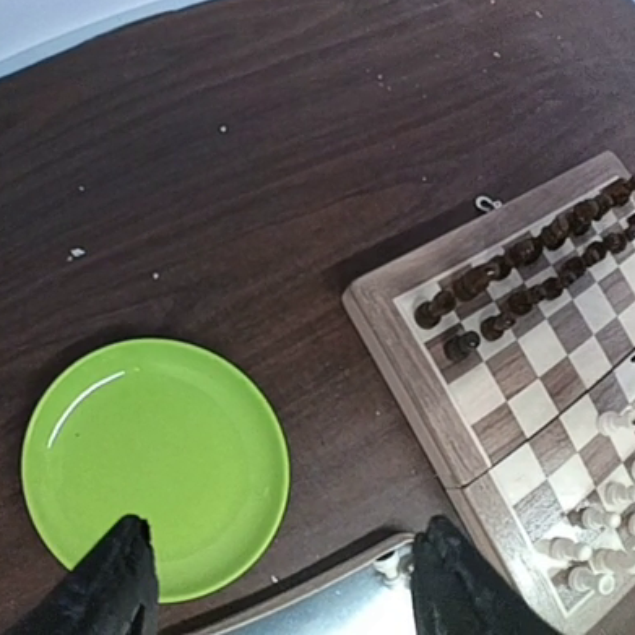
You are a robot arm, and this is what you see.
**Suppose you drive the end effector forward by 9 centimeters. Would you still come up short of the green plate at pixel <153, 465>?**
yes

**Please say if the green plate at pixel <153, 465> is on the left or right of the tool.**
Relative to the gripper, the green plate at pixel <153, 465> is on the left.

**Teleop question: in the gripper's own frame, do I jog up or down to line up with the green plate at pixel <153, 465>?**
In the end effector's frame, the vertical direction toward the green plate at pixel <153, 465> is down.

